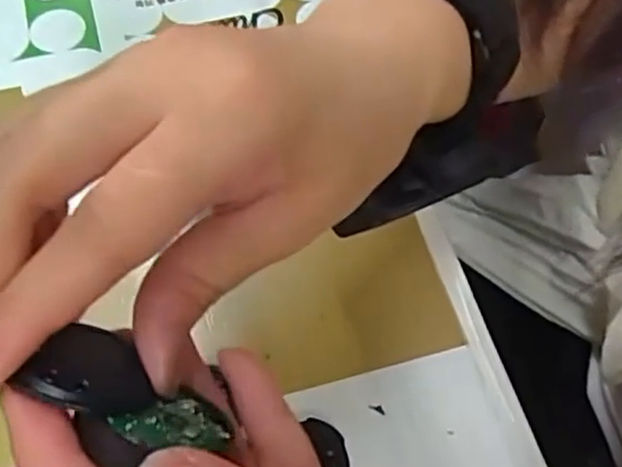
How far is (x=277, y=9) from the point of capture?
356mm

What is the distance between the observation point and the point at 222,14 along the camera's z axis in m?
0.35

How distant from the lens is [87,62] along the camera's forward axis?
0.34 metres

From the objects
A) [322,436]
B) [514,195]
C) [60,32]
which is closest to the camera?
[322,436]

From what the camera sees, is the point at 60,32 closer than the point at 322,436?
No

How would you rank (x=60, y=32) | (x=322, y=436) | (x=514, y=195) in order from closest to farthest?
1. (x=322, y=436)
2. (x=60, y=32)
3. (x=514, y=195)

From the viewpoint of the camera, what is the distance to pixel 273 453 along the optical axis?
0.16 m

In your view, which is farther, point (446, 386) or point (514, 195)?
point (514, 195)

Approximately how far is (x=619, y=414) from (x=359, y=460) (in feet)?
0.37

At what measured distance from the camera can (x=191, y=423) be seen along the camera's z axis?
0.14m

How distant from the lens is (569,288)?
1.133 ft

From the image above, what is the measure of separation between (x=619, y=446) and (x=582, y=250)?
87 mm

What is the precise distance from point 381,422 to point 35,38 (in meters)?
0.24

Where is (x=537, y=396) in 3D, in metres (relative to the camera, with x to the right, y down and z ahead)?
(0.103, 0.074, 0.332)

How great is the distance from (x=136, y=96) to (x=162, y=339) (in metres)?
0.05

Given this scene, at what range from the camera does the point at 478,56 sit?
21.5 centimetres

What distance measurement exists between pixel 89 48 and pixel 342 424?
21.6 centimetres

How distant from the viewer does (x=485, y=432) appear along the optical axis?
271mm

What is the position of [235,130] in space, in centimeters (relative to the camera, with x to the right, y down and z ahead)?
(-1.5, -2.0, 13.3)

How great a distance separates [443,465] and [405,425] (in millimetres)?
19

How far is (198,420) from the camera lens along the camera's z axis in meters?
0.14

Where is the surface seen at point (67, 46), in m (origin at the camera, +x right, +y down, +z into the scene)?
(-0.121, -0.093, 0.340)
